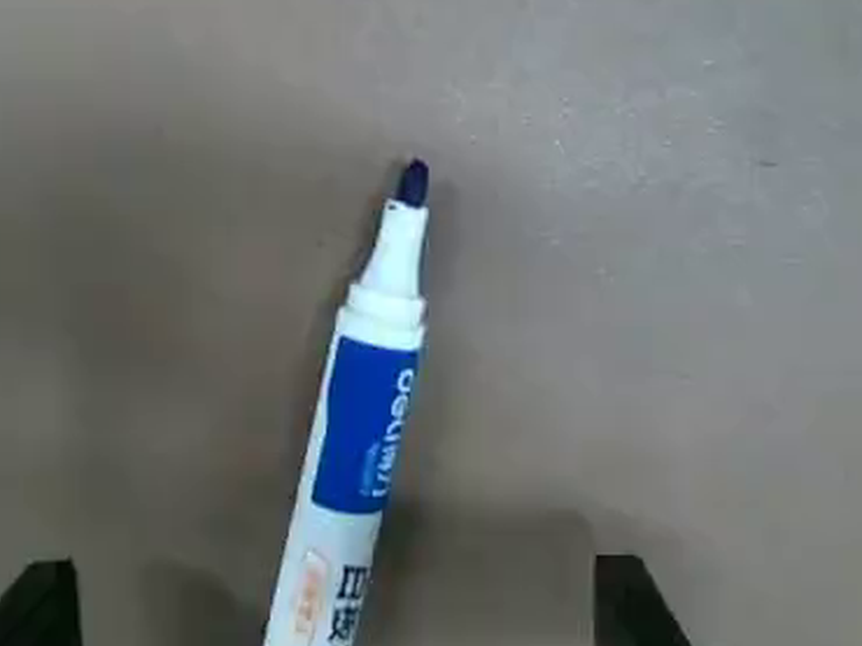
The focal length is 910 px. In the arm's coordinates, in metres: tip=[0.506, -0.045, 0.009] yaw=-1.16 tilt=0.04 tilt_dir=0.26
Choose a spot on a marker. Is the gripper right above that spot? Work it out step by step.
Marker: pixel (341, 460)
Spot straight below the gripper: (345, 567)
Error right in the image: about 0.000 m
Error up in the image: about 0.022 m
Image right, in the arm's axes = (cos(yaw), sin(yaw)) = (cos(-1.16), sin(-1.16)) = (0.399, -0.917)
Image up, in the arm's axes = (-sin(yaw), cos(yaw)) = (0.917, 0.399)
Move = error right * image right + error up * image up = 0.000 * (0.399, -0.917) + 0.022 * (0.917, 0.399) = (0.020, 0.009) m
Target = tip + move = (0.506, -0.045) + (0.020, 0.009) = (0.526, -0.036) m
Length of the move = sqrt(0.020^2 + 0.009^2) = 0.022 m
Lined up (within 0.02 m)? 0.022 >= 0.02, so no
